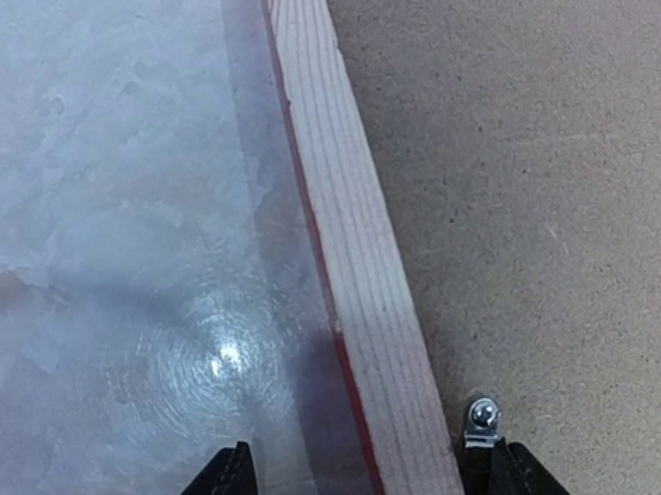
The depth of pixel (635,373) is 105 millimetres.
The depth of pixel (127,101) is 129 millimetres.
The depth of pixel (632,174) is 120 millimetres.
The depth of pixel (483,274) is 110 millimetres.
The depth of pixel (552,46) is 130 millimetres.
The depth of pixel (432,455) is 92 millimetres.
